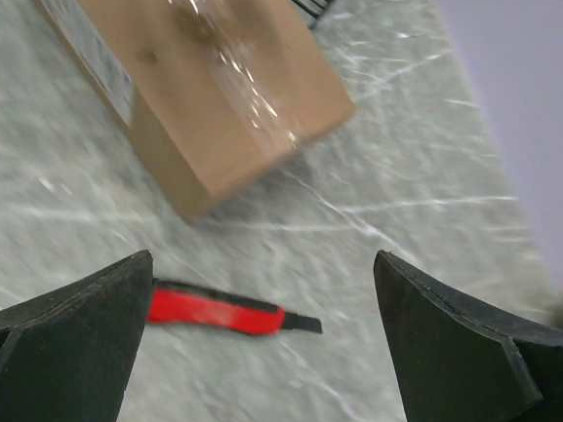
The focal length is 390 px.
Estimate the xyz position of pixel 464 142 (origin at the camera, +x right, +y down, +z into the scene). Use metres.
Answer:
(0.262, -0.098, 0.549)

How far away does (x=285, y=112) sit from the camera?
0.31 m

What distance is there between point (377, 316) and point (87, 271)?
0.30 m

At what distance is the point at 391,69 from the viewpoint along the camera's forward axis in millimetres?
518

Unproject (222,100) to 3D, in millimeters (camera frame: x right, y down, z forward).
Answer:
(-44, -83, 288)

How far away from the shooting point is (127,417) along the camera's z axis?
1.007 feet

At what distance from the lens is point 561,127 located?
506 mm

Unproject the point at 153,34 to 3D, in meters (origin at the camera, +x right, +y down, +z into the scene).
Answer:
(-0.093, -0.128, 0.276)

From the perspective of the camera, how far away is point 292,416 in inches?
14.30

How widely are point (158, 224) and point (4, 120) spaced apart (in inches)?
6.01

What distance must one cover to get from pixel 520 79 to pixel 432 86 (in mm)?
117

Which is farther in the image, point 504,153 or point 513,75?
point 504,153

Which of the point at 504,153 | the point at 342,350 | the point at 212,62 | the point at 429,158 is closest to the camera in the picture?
the point at 212,62

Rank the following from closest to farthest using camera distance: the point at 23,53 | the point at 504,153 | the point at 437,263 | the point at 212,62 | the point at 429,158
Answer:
the point at 212,62 < the point at 23,53 < the point at 437,263 < the point at 429,158 < the point at 504,153

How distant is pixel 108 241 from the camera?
1.078 feet

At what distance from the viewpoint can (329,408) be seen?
1.248 ft

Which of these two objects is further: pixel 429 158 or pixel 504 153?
pixel 504 153

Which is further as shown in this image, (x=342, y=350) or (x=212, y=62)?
(x=342, y=350)

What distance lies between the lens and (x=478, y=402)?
75 millimetres

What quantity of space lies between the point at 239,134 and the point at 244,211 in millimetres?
115

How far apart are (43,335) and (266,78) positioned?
26.9cm

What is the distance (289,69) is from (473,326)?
0.922 feet

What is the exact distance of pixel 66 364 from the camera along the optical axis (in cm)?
8.6
